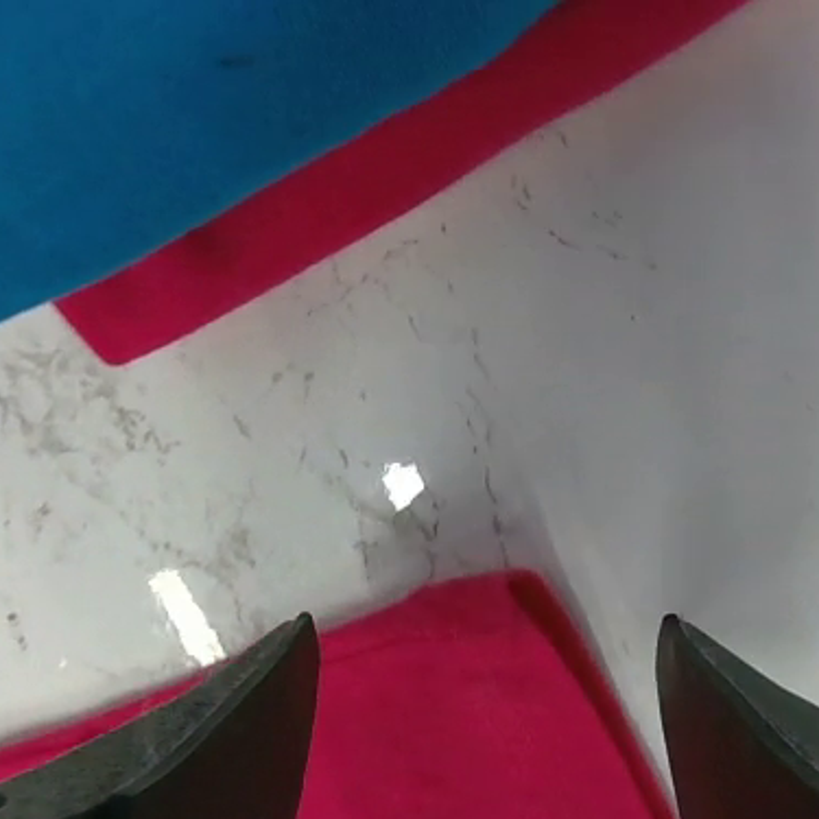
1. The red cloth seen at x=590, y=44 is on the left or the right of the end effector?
I'd say right.
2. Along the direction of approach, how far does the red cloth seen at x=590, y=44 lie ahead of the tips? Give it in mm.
39 mm ahead.
